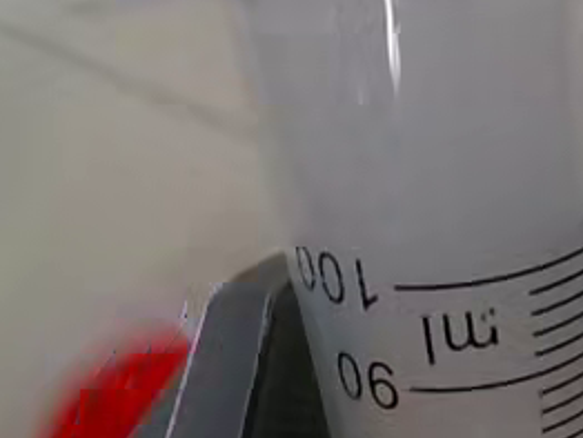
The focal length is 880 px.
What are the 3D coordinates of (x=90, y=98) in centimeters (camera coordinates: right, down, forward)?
(-8.1, -4.9, 37.0)

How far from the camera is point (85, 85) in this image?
14.72 inches

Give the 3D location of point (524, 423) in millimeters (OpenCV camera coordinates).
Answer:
(21, 18, 78)

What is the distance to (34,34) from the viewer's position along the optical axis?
0.402m

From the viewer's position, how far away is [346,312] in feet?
0.255

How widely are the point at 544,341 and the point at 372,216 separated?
0.019 meters

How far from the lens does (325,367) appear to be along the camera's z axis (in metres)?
0.083

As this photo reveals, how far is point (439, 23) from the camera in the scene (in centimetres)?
6.6

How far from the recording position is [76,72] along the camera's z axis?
1.246ft

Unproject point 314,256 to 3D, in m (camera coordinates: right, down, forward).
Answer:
(0.002, 0.003, 0.078)

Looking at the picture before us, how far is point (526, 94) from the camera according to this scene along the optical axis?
0.069m

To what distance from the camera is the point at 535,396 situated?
7.7 centimetres

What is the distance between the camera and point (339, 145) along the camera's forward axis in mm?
72
